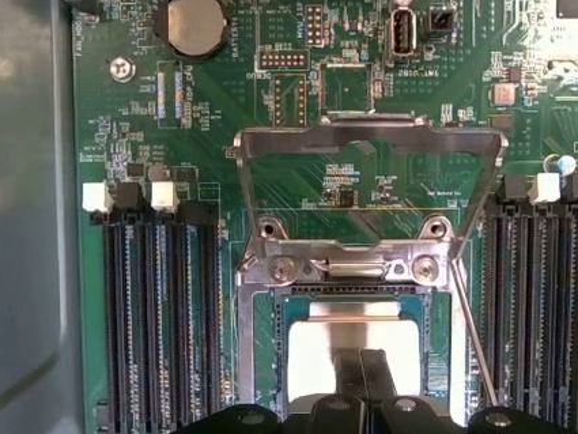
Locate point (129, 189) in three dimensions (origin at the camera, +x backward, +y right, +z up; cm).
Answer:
(-16.1, -4.7, 0.8)

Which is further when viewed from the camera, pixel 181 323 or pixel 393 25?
pixel 181 323

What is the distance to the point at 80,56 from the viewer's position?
6.95 inches

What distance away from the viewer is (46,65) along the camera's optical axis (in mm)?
166

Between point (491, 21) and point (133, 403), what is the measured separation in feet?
0.570

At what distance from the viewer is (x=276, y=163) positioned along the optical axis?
17.7 centimetres

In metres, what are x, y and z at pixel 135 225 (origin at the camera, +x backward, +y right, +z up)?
(-0.170, -0.048, -0.002)

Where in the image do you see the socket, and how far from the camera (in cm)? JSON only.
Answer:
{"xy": [260, 332], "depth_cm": 17.9}

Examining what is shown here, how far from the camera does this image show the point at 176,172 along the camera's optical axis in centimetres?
17.8

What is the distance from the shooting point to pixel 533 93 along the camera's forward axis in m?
0.168

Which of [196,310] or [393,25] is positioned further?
[196,310]

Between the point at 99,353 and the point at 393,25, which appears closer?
the point at 393,25

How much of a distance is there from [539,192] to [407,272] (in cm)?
4.7

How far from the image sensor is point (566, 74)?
16.9 centimetres

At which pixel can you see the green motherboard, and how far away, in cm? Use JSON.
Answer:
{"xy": [294, 74], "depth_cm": 17.3}

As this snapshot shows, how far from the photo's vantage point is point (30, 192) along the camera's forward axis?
0.158 meters

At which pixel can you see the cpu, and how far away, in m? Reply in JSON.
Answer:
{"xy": [314, 358], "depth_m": 0.174}

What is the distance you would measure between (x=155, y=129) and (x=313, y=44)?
0.059m

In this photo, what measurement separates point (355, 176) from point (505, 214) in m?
0.049

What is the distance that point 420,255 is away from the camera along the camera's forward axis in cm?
17.2
